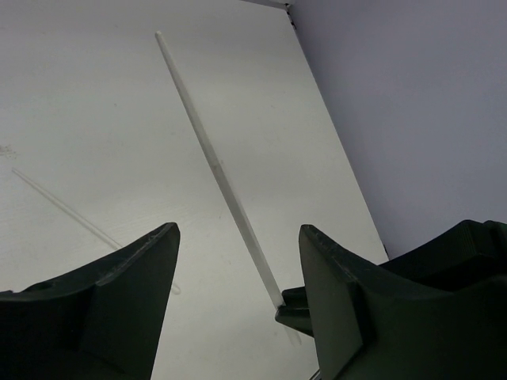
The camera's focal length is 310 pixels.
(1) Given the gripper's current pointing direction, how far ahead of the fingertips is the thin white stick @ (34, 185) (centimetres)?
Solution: 13.5 cm
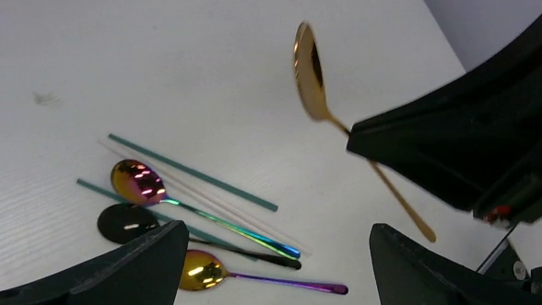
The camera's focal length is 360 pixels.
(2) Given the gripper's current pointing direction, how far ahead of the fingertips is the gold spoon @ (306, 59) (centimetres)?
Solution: 9.4 cm
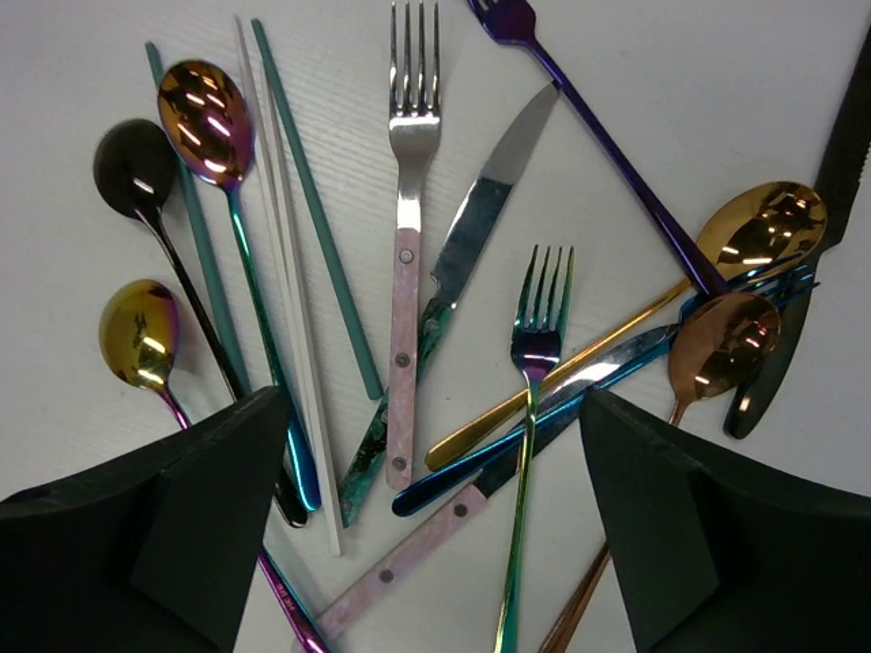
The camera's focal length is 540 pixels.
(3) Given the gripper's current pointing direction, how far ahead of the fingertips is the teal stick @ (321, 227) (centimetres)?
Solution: 11.4 cm
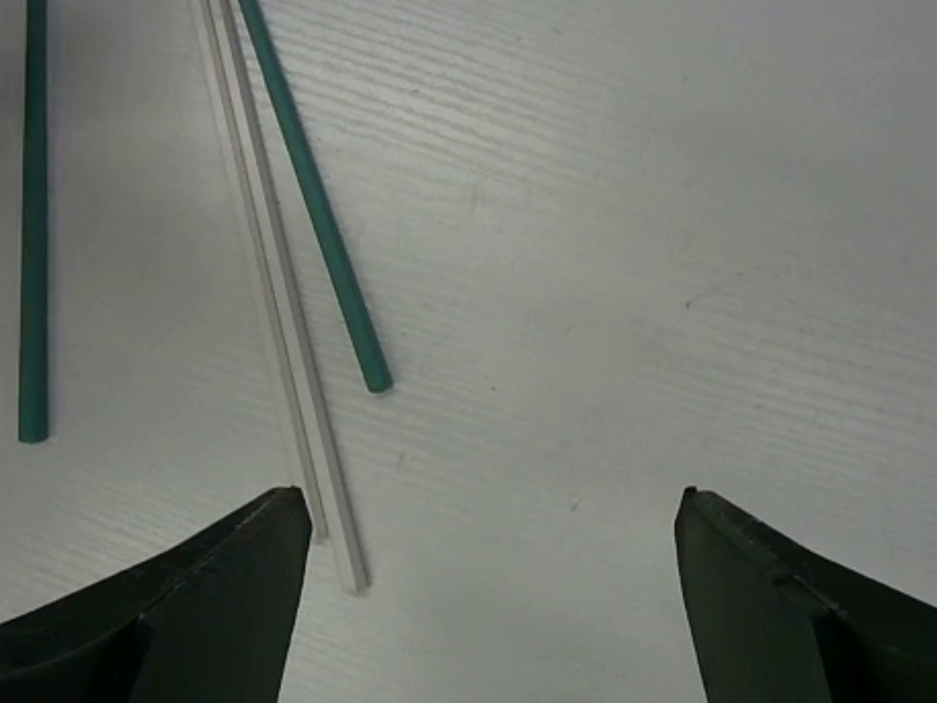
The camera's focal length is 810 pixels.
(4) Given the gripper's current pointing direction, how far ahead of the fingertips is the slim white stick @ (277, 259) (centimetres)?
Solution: 11.2 cm
